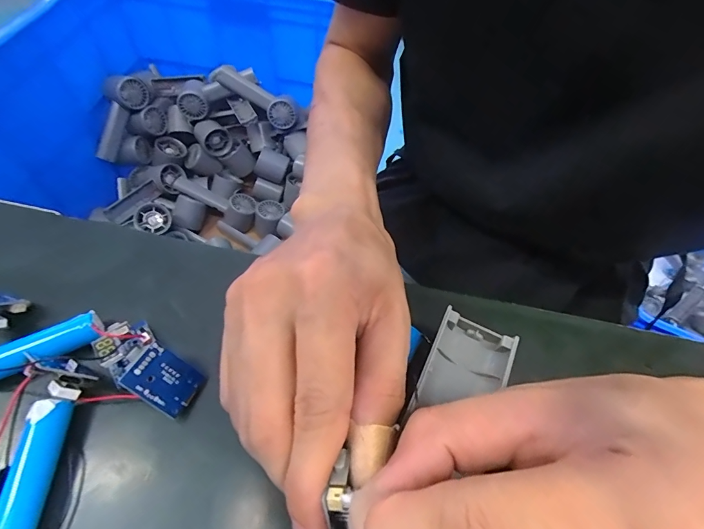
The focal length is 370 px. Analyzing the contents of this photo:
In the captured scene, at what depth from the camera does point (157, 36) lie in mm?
645

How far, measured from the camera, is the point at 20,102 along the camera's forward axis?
543 millimetres

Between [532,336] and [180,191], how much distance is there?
2.238 feet

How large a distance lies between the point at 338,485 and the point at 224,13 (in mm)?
770

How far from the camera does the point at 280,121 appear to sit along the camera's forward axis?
698 millimetres

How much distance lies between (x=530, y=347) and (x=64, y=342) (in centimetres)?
23.7

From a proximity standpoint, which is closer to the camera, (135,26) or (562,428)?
(562,428)

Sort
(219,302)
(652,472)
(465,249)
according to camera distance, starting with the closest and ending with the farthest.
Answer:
(652,472)
(219,302)
(465,249)

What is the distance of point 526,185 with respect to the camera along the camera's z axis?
274 millimetres

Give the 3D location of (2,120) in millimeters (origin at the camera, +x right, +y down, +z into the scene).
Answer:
(-506, -209, 548)

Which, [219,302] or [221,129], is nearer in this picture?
[219,302]

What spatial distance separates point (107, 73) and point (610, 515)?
84.7cm

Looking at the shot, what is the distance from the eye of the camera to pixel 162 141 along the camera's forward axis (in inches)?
28.36

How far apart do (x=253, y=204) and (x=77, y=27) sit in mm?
365

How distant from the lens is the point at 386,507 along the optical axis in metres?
0.091

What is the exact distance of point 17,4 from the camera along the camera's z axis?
65.45 inches

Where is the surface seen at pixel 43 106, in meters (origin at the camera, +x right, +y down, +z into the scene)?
(-0.475, -0.244, 0.581)

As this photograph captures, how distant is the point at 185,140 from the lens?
741 mm

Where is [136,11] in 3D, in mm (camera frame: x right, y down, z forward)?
(-362, -426, 626)

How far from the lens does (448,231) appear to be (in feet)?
1.118

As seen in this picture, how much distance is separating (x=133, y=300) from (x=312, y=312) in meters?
0.134

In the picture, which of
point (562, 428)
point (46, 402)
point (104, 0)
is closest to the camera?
point (562, 428)

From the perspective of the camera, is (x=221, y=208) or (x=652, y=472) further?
(x=221, y=208)
